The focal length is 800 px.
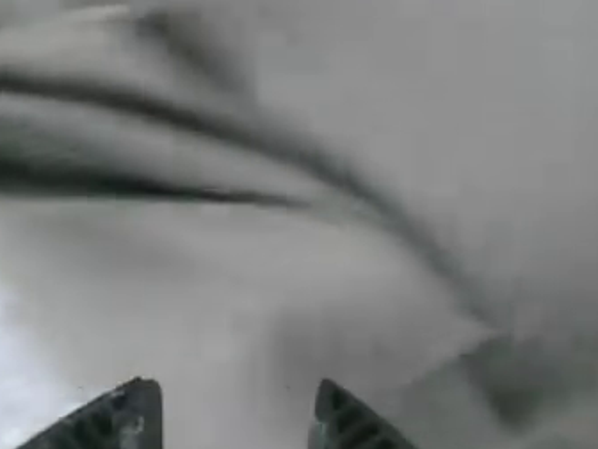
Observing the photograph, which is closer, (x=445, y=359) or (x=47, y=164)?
(x=47, y=164)

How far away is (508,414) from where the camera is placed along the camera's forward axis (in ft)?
0.577

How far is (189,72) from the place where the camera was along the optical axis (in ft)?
0.469

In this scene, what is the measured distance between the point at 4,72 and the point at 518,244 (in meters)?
0.101

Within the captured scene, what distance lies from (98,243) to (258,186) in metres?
0.034

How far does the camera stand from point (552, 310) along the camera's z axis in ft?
0.544

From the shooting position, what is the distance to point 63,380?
0.170 metres

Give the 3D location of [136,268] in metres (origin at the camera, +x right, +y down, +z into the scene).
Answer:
(-0.033, 0.009, 0.158)

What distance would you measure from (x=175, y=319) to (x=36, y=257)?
0.031m

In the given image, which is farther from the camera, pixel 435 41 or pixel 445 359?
pixel 445 359

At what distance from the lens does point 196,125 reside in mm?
147

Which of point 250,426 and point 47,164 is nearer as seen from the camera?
point 47,164

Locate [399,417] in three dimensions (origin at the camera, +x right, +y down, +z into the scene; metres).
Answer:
(0.022, 0.042, 0.175)

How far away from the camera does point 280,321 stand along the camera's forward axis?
0.541 ft

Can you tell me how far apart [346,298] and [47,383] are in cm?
6.8

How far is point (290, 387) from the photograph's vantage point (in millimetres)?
172

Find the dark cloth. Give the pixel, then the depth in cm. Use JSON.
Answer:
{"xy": [379, 116], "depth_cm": 14.8}

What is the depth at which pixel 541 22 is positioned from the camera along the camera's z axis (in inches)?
5.61
